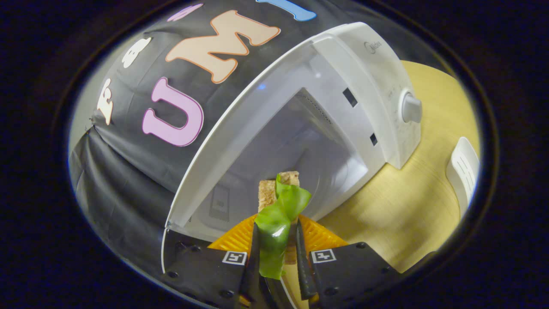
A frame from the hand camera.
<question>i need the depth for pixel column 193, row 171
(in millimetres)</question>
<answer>120</answer>
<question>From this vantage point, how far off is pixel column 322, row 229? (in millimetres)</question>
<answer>99</answer>
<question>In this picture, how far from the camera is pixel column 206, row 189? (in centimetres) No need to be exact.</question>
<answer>14</answer>
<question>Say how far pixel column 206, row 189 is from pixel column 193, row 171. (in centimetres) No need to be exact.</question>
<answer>3</answer>
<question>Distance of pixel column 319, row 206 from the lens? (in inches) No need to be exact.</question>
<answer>9</answer>
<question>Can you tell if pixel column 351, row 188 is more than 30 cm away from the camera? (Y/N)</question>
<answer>N</answer>
